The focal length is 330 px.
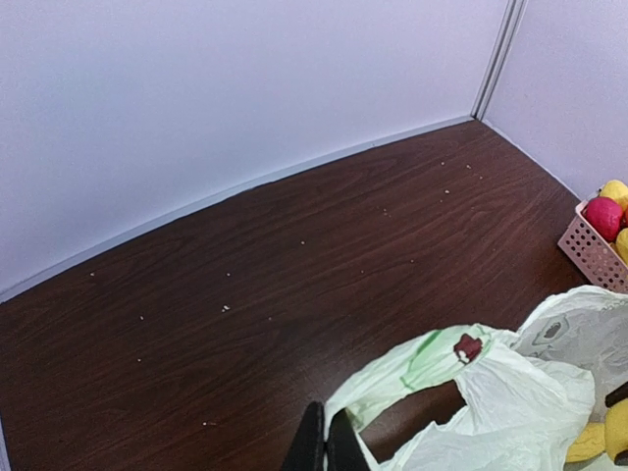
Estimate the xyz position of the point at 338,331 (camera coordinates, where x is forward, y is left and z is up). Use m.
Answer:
(0.377, -0.018, -0.100)

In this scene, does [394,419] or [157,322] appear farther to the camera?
[157,322]

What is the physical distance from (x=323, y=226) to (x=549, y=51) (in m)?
0.669

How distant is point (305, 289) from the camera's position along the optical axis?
16.10 inches

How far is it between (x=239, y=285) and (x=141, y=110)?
259mm

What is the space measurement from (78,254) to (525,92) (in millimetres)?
990

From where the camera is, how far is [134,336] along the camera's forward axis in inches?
13.60

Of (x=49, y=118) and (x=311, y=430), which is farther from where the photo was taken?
(x=49, y=118)

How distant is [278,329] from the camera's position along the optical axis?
37.2 cm

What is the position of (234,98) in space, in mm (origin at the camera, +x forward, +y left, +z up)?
(418, 123, 204)

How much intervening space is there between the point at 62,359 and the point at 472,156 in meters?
0.794

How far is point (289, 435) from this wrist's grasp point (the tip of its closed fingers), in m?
0.251

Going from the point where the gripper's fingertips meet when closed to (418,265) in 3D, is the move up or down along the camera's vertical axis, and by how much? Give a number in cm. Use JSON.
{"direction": "up", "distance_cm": 2.5}

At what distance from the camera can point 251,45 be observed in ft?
1.232

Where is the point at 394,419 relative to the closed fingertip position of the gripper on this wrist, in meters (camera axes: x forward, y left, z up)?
(0.221, -0.076, -0.133)

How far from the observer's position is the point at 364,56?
484mm

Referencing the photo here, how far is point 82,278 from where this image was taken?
385 millimetres

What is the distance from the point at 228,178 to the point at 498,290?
0.449 metres

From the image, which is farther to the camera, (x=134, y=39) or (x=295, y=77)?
(x=295, y=77)

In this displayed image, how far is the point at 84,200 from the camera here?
37.8cm

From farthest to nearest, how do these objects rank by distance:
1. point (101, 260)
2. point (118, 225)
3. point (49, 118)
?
point (118, 225)
point (101, 260)
point (49, 118)

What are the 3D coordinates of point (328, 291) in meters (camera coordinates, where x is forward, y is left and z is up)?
(0.409, -0.007, -0.058)

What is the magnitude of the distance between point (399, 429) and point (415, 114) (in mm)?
608

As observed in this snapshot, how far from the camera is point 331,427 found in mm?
78

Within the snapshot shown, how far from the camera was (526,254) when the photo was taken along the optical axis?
0.475 m

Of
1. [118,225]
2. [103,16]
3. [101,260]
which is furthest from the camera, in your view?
[118,225]

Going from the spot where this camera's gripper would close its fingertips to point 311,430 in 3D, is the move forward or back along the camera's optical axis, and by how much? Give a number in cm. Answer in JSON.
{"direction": "back", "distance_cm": 1.9}
